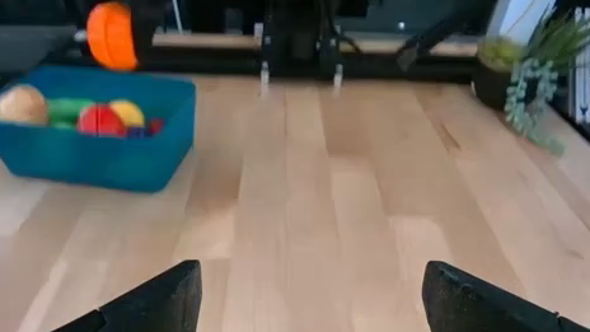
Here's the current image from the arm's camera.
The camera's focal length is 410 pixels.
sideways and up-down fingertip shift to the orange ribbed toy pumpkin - 15 centimetres to the left and 9 centimetres up
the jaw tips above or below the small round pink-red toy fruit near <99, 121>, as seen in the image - below
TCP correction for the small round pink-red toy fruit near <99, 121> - 17 centimetres to the left and 0 centimetres up
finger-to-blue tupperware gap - 30 centimetres
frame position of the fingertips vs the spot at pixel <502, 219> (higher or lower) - lower
